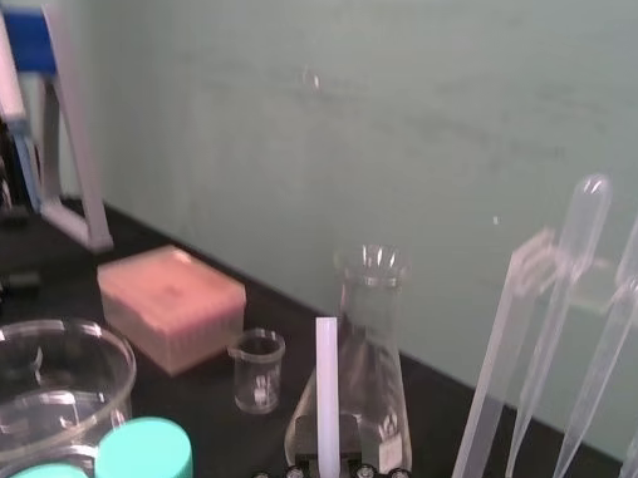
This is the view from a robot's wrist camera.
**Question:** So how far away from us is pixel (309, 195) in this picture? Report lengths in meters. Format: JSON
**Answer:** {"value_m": 0.857}

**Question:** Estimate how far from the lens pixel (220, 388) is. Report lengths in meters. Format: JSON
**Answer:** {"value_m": 0.399}

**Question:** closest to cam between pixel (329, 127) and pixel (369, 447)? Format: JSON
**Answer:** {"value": "pixel (369, 447)"}

